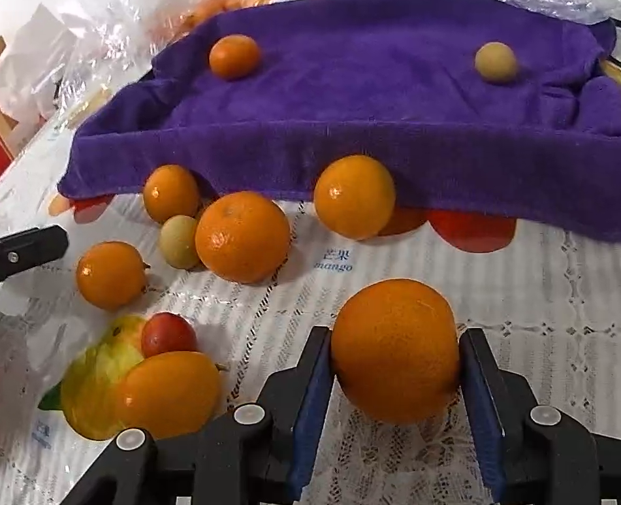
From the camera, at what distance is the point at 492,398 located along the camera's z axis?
0.08 meters

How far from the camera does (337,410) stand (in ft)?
0.42

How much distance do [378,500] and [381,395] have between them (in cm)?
4.1

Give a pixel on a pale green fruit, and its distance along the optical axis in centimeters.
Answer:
[180,241], 17.8 centimeters

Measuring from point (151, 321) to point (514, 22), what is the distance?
29.9 cm

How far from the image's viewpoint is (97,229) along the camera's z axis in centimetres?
23.6

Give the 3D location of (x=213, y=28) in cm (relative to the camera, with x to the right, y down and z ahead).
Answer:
(-10.5, -21.3, 34.2)

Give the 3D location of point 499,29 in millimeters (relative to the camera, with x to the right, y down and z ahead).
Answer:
(135, -169, 245)

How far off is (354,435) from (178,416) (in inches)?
2.34

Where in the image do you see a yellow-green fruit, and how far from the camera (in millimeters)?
(497, 61), 200 millimeters

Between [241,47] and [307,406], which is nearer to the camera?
[307,406]

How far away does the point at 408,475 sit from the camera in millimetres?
108

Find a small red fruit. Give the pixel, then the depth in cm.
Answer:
(168, 334), 14.7 cm

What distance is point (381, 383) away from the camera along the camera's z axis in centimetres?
9.5

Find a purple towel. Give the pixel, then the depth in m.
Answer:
(389, 106), 0.222 m

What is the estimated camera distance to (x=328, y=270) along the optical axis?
16.9 centimetres

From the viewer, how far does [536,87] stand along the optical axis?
0.649ft

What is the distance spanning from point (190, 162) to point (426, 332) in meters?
0.16

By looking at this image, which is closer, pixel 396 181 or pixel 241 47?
pixel 396 181

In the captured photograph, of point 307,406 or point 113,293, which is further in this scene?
point 113,293

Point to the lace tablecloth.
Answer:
[618,315]

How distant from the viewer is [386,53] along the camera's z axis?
269mm
